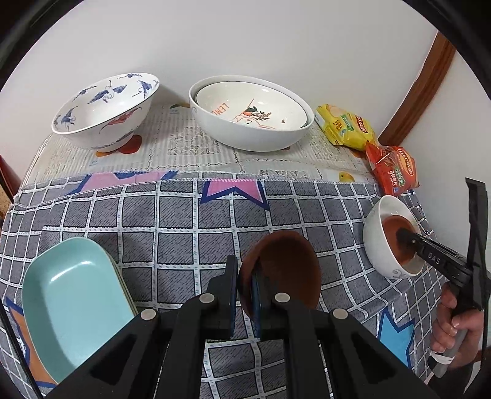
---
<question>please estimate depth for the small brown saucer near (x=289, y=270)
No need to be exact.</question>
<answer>126 mm</answer>
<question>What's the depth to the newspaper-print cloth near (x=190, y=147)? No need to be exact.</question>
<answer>256 mm</answer>
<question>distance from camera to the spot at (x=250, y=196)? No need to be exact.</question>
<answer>224 mm</answer>
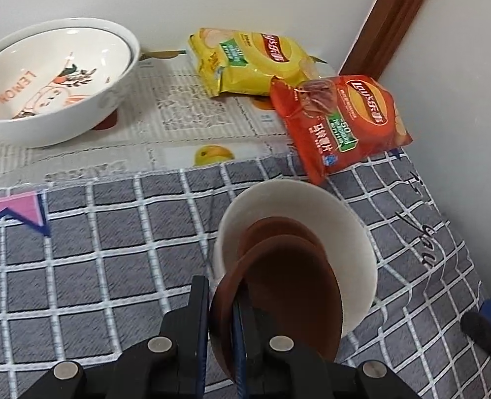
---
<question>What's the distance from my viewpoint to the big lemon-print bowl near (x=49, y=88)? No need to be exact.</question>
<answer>273 mm</answer>
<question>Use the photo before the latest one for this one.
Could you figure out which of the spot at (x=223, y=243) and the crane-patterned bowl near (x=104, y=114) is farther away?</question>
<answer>The crane-patterned bowl near (x=104, y=114)</answer>
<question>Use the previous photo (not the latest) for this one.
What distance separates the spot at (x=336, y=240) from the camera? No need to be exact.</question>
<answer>223 mm</answer>
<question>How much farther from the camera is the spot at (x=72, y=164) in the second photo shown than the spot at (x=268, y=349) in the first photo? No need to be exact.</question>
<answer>102 mm</answer>
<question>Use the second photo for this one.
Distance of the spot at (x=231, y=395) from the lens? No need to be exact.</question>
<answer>174 mm</answer>
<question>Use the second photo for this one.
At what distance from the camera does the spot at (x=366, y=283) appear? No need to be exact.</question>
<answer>205 mm</answer>
